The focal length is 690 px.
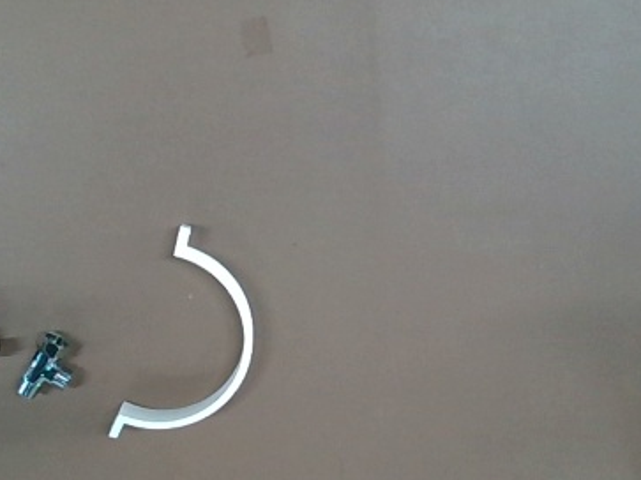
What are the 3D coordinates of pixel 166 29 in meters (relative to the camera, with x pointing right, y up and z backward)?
(-0.125, 0.171, -0.551)

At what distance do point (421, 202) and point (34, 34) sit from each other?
34.7cm

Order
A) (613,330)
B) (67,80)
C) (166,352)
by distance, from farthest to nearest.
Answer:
(613,330) > (166,352) > (67,80)

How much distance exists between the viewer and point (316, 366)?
1.973ft

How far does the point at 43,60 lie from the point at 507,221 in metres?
0.411

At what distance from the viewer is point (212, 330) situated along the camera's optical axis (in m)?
0.587

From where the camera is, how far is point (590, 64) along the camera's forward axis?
1.946 feet

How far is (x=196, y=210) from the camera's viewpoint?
57.3 centimetres

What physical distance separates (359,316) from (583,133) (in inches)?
9.67

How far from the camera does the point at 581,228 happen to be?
61.1cm

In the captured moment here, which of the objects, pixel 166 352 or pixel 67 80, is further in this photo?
pixel 166 352

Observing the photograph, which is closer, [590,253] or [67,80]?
[67,80]

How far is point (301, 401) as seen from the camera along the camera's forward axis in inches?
23.79

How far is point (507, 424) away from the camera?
627 mm

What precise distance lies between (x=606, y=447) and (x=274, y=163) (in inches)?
15.71

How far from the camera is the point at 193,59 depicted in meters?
0.556

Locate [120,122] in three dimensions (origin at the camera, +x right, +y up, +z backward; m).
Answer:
(-0.165, 0.097, -0.556)

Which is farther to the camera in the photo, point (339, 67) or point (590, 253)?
point (590, 253)

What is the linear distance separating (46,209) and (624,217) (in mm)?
495

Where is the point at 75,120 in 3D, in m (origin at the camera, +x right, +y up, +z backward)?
(-0.202, 0.098, -0.552)

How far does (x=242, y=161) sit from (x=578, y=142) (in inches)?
11.22

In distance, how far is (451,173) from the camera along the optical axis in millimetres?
592

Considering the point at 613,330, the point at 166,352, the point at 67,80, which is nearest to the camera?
the point at 67,80
